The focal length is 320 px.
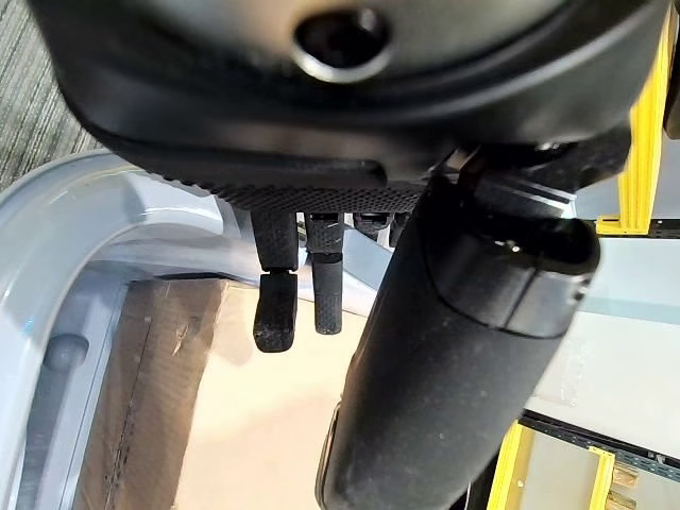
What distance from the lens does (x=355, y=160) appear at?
0.06m

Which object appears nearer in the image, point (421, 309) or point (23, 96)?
point (421, 309)

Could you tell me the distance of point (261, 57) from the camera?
4.9 centimetres

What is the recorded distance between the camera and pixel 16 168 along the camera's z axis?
410 millimetres

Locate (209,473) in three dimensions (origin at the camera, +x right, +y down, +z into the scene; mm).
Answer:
(-99, 140, 220)

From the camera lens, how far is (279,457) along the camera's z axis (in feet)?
0.82

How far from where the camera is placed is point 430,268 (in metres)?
0.07

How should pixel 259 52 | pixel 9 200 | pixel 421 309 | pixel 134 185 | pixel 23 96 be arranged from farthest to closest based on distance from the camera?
pixel 23 96, pixel 134 185, pixel 9 200, pixel 421 309, pixel 259 52

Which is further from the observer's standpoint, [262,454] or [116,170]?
[262,454]

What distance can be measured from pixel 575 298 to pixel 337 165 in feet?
0.19

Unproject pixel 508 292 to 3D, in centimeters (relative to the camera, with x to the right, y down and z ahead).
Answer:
(3.2, 0.5, 6.7)

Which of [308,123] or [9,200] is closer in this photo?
[308,123]

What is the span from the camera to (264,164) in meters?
0.06

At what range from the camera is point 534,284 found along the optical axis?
0.06 m

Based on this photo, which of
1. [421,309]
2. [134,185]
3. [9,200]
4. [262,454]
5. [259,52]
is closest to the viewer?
[259,52]

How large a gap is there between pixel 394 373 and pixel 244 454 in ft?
0.66

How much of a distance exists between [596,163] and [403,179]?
3.6cm

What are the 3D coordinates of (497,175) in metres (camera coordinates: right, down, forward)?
(0.028, -0.018, 0.063)

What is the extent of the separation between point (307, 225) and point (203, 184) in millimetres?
66

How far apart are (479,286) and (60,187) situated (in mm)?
139

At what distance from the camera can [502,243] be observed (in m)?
0.06

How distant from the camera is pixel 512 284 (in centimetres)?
6.5

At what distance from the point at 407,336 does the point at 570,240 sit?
0.134ft
